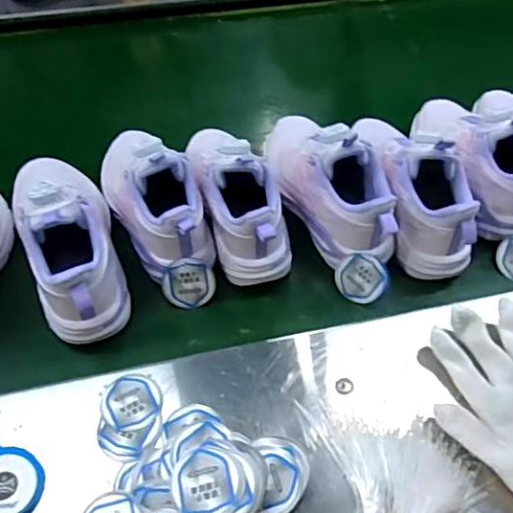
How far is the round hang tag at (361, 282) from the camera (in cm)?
55.6
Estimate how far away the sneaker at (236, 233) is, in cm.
56.8
